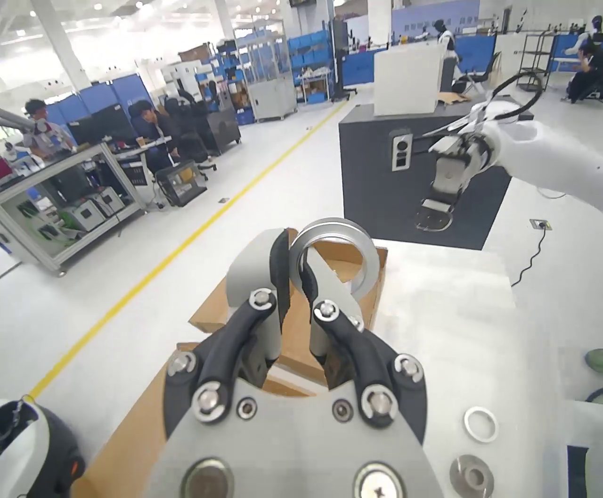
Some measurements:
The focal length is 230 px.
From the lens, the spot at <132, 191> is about 2.7 meters away.
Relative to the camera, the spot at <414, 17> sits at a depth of 4.4 meters.
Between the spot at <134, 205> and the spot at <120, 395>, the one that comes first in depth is the spot at <120, 395>.
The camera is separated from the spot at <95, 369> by 1.3 meters.
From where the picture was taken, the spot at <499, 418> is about 0.3 meters away.
